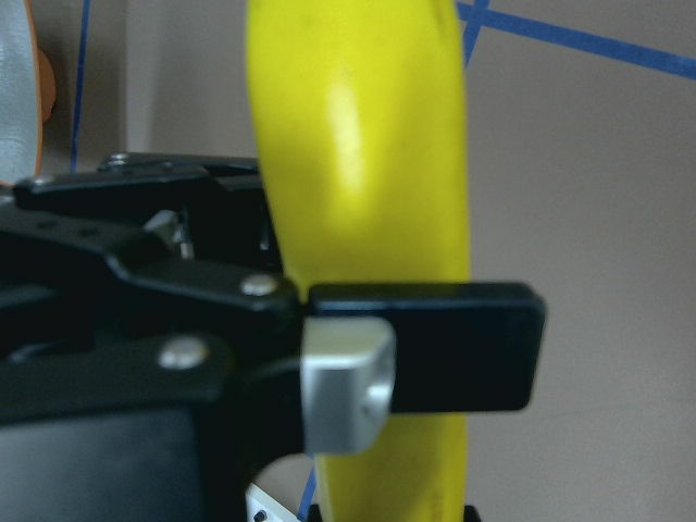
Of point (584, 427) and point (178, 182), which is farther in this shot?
point (584, 427)

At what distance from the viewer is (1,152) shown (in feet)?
1.736

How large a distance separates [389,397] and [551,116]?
11.57 inches

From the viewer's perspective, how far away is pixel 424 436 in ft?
0.349

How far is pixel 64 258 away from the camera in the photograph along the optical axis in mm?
79

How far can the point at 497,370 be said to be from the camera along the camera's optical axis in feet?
0.274

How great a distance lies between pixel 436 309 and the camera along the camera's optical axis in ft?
0.260

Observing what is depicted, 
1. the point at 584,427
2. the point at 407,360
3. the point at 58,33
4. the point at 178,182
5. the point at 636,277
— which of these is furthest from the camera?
the point at 58,33

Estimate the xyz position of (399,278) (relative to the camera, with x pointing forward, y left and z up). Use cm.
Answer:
(9.8, -1.0, -0.4)

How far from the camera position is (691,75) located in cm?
28.2

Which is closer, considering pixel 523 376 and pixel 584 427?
pixel 523 376

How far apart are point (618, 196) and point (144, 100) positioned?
43.2 centimetres

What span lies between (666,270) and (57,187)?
32.7 centimetres

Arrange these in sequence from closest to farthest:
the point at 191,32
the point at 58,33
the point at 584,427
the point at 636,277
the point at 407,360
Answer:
the point at 407,360, the point at 636,277, the point at 584,427, the point at 191,32, the point at 58,33

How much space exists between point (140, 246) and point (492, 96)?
1.003ft

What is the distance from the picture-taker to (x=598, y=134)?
1.019 feet

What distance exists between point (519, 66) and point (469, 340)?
295mm

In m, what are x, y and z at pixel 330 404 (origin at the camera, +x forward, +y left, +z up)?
(0.069, 0.003, -0.020)

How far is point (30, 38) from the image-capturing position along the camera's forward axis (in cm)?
47.7

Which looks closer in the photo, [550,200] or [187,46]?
[550,200]

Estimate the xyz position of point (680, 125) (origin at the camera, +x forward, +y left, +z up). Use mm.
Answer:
(289, -192, 78)

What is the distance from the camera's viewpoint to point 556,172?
327mm

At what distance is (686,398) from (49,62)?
2.203 ft
